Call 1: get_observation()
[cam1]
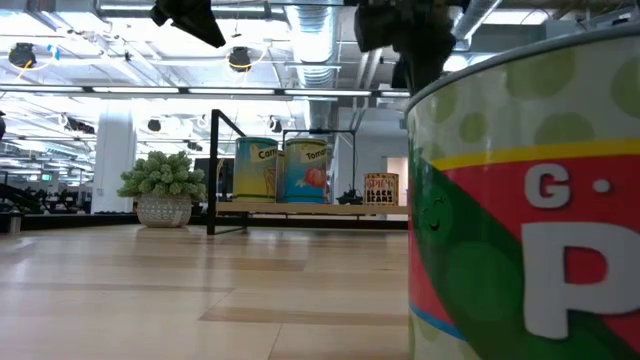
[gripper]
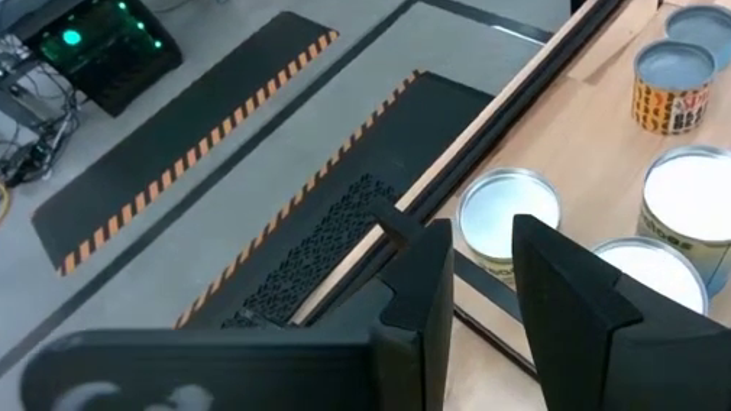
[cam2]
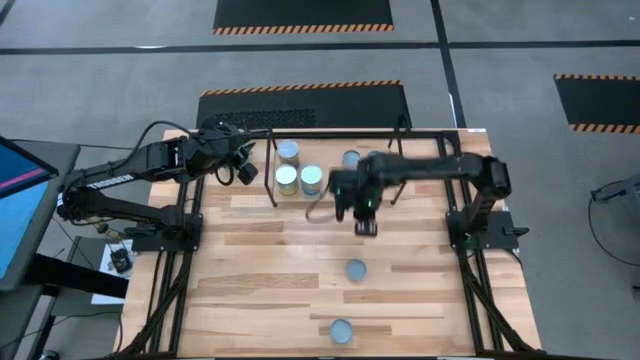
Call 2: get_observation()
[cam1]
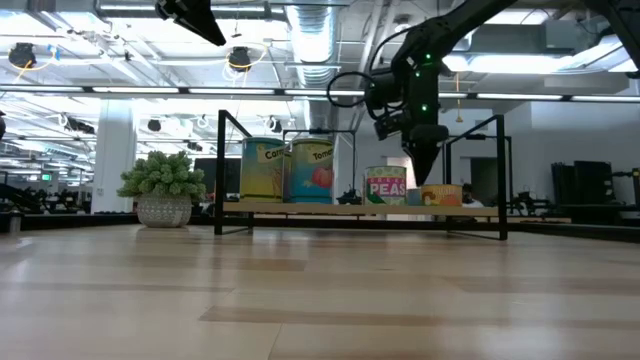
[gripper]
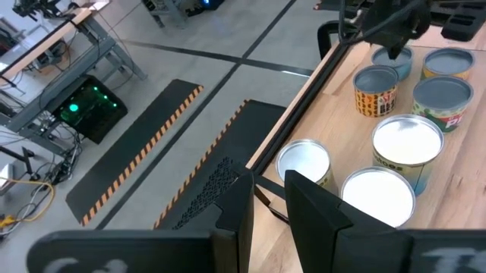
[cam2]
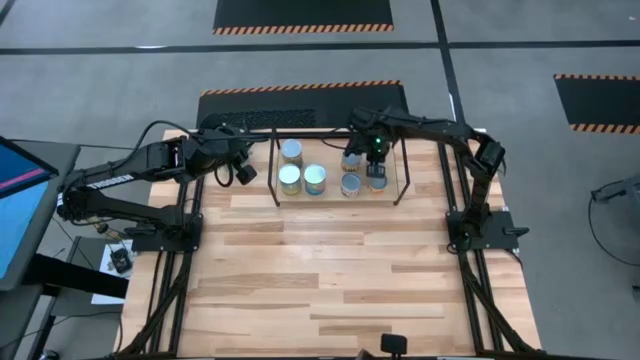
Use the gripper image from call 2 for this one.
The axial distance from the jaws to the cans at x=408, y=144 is 0.157 m.
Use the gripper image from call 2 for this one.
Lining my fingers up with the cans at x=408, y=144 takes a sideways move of 0.171 m to the right.
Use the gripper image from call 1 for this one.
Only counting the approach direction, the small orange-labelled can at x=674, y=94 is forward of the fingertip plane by 0.286 m.
